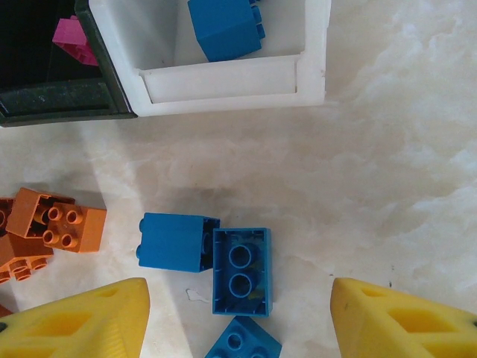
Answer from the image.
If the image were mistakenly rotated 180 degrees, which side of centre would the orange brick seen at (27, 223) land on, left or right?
Right

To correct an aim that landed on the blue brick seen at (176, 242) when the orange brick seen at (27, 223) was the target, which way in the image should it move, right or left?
Left

